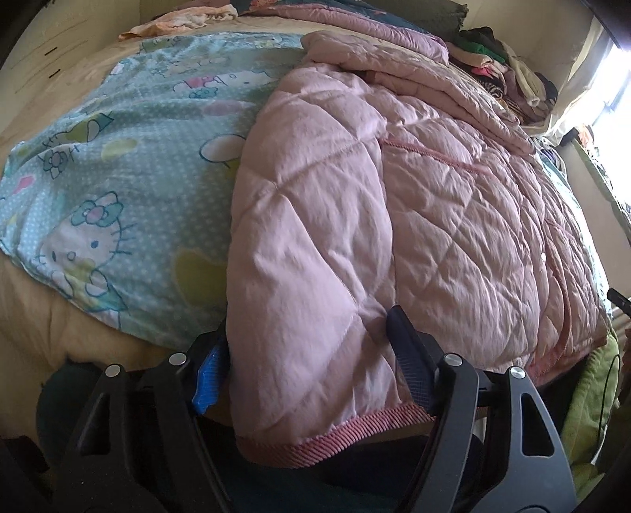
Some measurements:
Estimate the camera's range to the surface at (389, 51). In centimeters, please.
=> 27.6 centimeters
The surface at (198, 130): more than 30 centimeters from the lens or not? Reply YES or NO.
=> NO
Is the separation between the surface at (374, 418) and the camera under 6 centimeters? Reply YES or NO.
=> NO
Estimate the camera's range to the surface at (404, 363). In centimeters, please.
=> 8.6 centimeters
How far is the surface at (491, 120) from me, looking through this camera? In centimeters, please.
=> 26.5 centimeters
